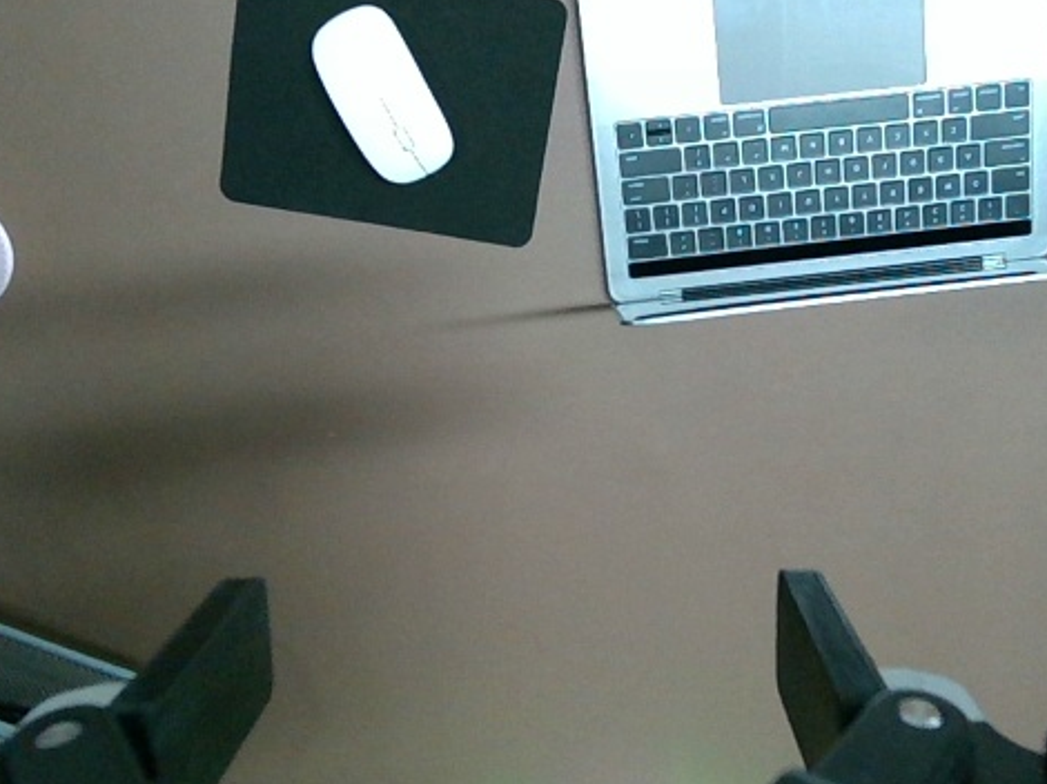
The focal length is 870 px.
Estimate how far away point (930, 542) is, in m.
0.624
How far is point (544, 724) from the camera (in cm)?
64.7
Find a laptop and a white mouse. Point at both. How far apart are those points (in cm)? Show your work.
Laptop: pixel (825, 125), depth ≈ 55.9 cm
White mouse: pixel (375, 81), depth ≈ 53.1 cm
Gap in the image plane ≈ 28.6 cm
Depth gap = 55.9 - 53.1 = 2.8 cm
Total distance = √(gap in the image plane² + depth gap²) = √(28.6² + 2.8²) = 28.7 cm
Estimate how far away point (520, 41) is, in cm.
55.0
